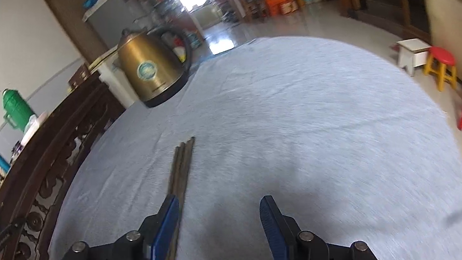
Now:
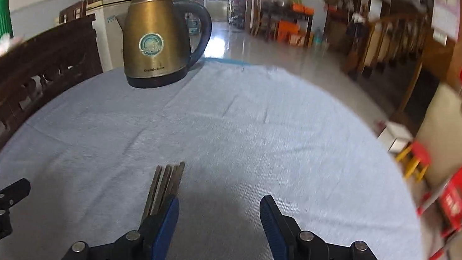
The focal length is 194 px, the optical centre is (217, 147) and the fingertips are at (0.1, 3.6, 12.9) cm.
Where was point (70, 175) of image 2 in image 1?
[118, 184]
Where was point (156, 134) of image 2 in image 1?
[173, 128]
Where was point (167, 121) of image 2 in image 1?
[179, 116]
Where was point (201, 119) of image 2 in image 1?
[202, 104]
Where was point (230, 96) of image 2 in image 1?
[223, 78]
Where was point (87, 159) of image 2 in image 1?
[129, 167]
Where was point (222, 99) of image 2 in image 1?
[217, 83]
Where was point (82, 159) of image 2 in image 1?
[126, 169]
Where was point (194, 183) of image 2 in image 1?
[204, 147]
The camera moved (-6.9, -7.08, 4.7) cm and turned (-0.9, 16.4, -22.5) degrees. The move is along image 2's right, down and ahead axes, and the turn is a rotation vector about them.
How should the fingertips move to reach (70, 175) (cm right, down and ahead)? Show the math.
Same point in image 1: (118, 184)
Lens distortion: too large to triangulate
Estimated depth ≈ 21.5 cm
Right of the camera ≈ -21.1 cm
Down from the camera ≈ 3.9 cm
From the fingertips = (right, down, depth) − fingertips = (-21.1, 3.9, 21.5) − (0.1, 3.6, 12.9) = (-21.2, 0.3, 8.6) cm
Is that point where the fingertips would close? no
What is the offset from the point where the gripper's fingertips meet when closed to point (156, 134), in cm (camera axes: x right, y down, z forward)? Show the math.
Same point in image 1: (173, 128)
Lens distortion: small
Without the rotation = (173, 128) rotated by (0.9, -16.4, 22.5) degrees = (123, 94)
Shift in y = 94 − 134 = -40 px
Pixels from centre = 94 − 147 = -53 px
Depth = (focal length × move down − pixels from centre × move ahead) / shift = (194 × (-7.08) − (-53) × 4.7) / (-40) = (-1373.52 − (-249.1)) / (-40) = -1124.42 / (-40) = 28.1 cm
Right of the camera ≈ -9.1 cm
Down from the camera ≈ -2.1 cm
From the fingertips = (right, down, depth) − fingertips = (-9.1, -2.1, 28.1) − (0.1, 3.6, 12.9) = (-9.2, -5.7, 15.2) cm
Is that point where the fingertips would close? no
